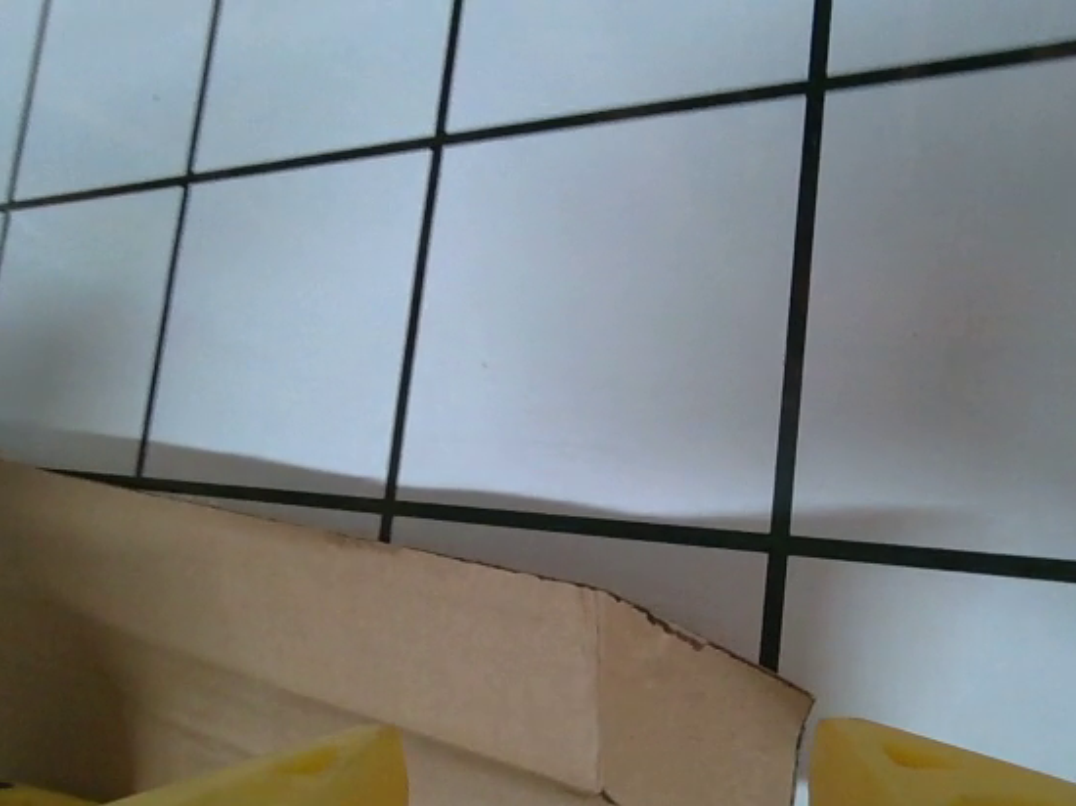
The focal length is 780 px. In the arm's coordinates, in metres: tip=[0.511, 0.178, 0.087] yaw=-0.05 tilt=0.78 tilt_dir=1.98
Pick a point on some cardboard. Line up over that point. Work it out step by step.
Cardboard: at (601, 758)
Where the gripper would land: (737, 716)
Offset right in the image ≈ -0.032 m
Offset up in the image ≈ -0.010 m
Image right, in the arm's axes = (cos(yaw), sin(yaw)) = (cos(-0.05), sin(-0.05)) = (0.999, -0.050)
Image up, in the arm's axes = (-sin(yaw), cos(yaw)) = (0.050, 0.999)
Move = offset right × image right + offset up × image up = -0.032 × (0.999, -0.050) + (-0.010) × (0.050, 0.999) = (-0.032, -0.008) m
Goal = tip + move = (0.511, 0.178) + (-0.032, -0.008) = (0.479, 0.170) m
Length of the move = √((-0.032)² + (-0.008)²) = 0.033 m
Already lined up (within 0.02 m)? 0.033 ≥ 0.02, so no
